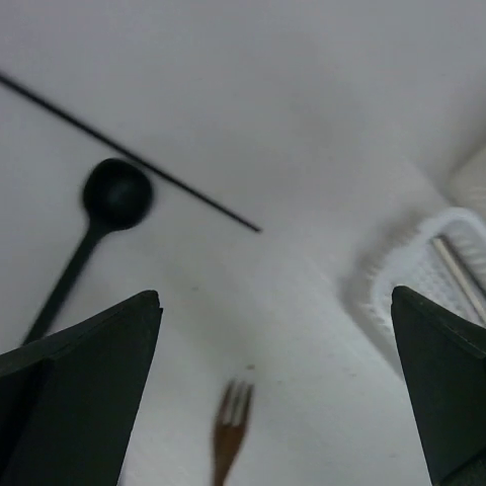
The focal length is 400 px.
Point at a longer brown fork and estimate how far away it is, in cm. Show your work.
Position in the image: (232, 419)
Edges: (214, 431), (243, 437)
Span in pixels = sqrt((243 - 214)**2 + (437 - 431)**2) = 30 px
True span ~ 2.2 cm
Distance from the camera = focal length * true span / span in pixels = 400 * 2.2 / 30 = 29.3 cm
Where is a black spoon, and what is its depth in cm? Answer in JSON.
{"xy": [117, 191], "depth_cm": 27.1}
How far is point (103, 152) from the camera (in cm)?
29.0
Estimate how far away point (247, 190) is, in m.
0.306
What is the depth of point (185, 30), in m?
0.311
